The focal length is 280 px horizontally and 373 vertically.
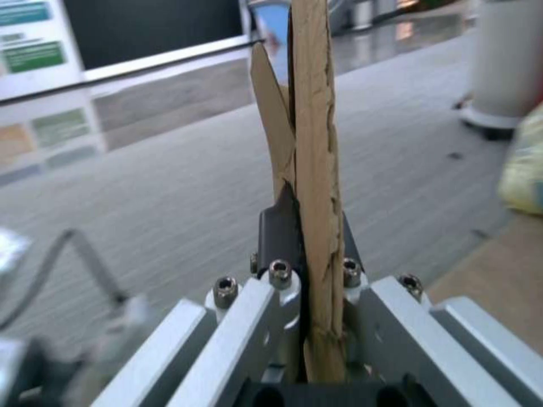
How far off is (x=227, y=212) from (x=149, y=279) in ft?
1.358

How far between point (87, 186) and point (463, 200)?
6.927 ft

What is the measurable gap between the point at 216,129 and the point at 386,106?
54.56 inches

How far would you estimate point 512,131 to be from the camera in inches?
50.67

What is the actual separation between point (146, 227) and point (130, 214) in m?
0.205

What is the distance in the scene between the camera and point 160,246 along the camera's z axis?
1179mm

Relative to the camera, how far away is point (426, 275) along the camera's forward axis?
79.9 centimetres

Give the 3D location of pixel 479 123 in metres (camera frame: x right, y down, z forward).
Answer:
(1.043, -0.298, 1.356)

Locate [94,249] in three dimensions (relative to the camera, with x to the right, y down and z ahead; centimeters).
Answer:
(-83.3, 16.6, 126.3)

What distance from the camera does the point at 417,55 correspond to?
125.56 inches

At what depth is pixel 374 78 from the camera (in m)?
2.766

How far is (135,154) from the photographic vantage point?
220.2 cm

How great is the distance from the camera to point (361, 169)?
1370 mm

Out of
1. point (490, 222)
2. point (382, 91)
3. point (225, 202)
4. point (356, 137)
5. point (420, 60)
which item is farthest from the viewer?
point (420, 60)

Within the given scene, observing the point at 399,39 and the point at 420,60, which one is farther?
the point at 399,39

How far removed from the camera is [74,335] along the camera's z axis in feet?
2.883

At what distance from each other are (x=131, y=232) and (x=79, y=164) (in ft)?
2.729

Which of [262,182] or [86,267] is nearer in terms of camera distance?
[86,267]

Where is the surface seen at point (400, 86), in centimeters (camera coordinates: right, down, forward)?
(111.9, -76.3, 236.7)

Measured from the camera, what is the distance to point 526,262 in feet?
2.494

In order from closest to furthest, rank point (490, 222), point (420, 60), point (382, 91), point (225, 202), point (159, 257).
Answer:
point (490, 222) → point (159, 257) → point (225, 202) → point (382, 91) → point (420, 60)

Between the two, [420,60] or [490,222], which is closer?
[490,222]

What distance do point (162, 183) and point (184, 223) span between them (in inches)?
20.15
